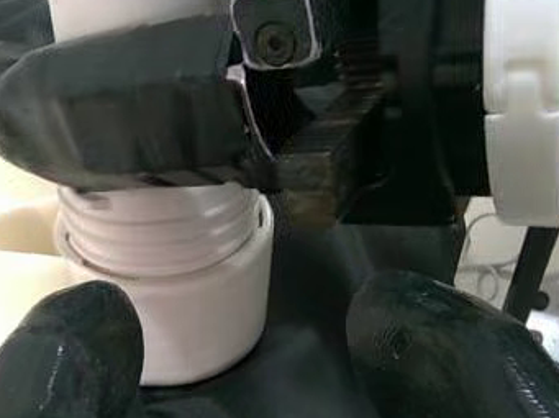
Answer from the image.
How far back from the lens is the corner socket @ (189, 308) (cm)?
14.9 centimetres
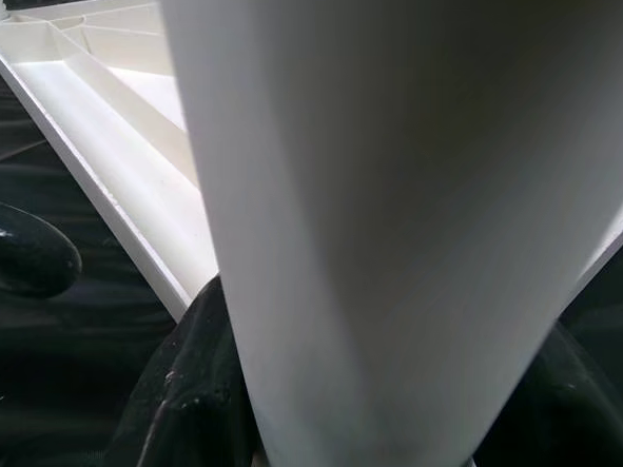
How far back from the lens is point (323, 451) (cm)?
6.0 centimetres
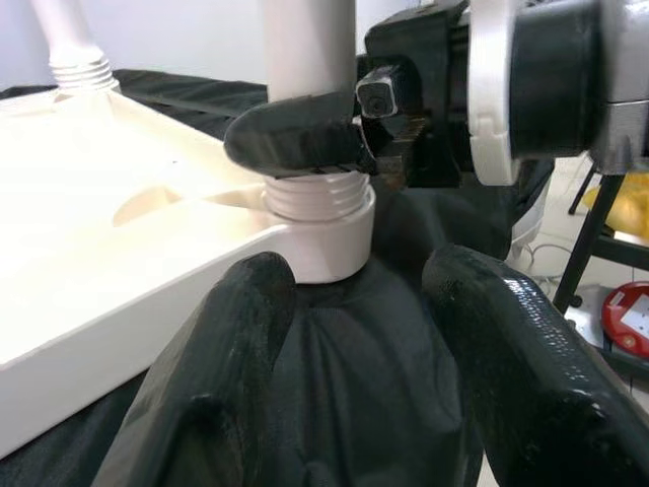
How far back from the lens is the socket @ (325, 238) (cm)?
16.8 centimetres
